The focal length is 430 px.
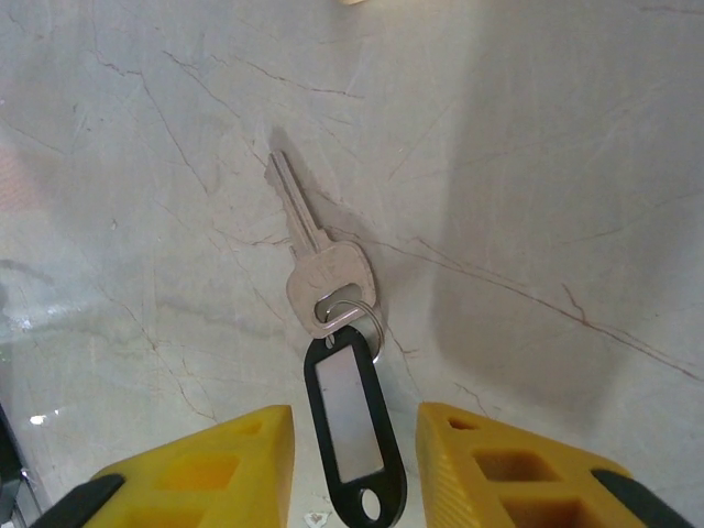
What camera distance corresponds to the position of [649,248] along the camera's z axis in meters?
0.074

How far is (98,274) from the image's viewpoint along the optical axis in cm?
18.9

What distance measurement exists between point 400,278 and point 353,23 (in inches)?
2.49

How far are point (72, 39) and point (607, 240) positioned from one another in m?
0.224

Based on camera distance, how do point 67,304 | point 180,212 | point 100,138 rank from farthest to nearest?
point 67,304 > point 100,138 > point 180,212

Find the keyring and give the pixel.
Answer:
[350,418]

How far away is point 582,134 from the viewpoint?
0.257ft

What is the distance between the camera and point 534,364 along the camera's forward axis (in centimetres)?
8.6

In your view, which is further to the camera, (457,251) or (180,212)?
(180,212)

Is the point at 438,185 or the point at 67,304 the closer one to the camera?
the point at 438,185

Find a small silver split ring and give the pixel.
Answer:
[380, 331]

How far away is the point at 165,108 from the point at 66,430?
0.176 metres

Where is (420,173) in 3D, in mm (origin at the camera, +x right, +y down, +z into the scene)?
(17, -21, 97)

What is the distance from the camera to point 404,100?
0.098 m

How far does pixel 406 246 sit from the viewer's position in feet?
0.330

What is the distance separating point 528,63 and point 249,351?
0.106m

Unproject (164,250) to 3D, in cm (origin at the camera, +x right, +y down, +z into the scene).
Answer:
(-6.7, -0.6, 15.8)

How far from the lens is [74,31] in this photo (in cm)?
18.8

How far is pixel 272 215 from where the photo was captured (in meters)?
0.125
